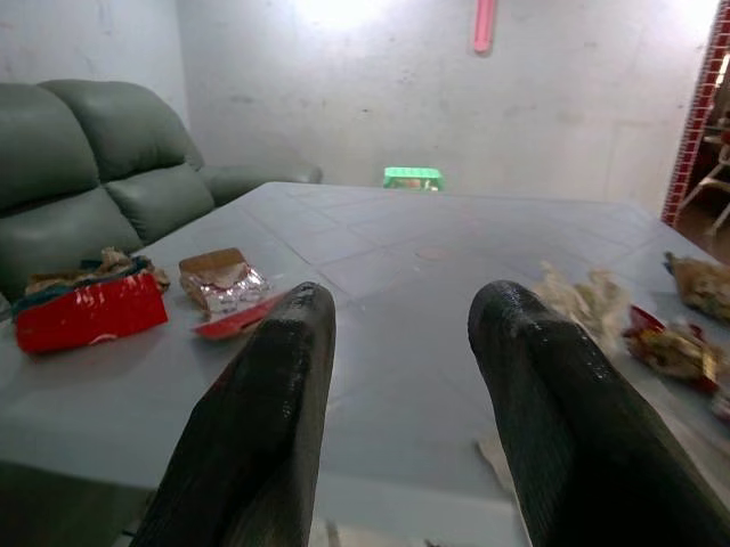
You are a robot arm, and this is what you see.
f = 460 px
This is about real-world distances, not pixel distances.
How far is it from the point at (686, 422) over to the point at (306, 204)? -> 71.0 cm
How far is it from the point at (22, 438) over to the point at (376, 287)? -> 33.6 cm
How far is it from the point at (321, 401) over to the point at (356, 217)? -> 75.9 cm
